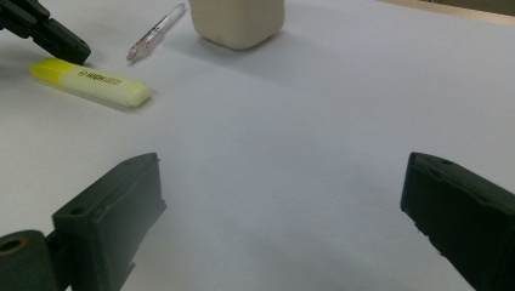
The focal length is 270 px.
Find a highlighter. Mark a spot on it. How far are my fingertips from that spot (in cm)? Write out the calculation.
Where the fingertips would meet: pixel (278, 160), depth ≈ 11.2 cm
Highlighter: pixel (124, 91), depth ≈ 20.3 cm
Forward = object depth − fingertip depth = 20.3 − 11.2 = 9.1 cm
Right of the fingertips ≈ -11.1 cm
Down from the fingertips ≈ -4.8 cm
Total distance = √(forward² + right² + down²) = √(9.1² + (-11.1)² + (-4.8)²) = 15.1 cm
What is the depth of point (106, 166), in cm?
16.8
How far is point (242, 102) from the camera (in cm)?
21.1
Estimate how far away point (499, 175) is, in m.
0.16
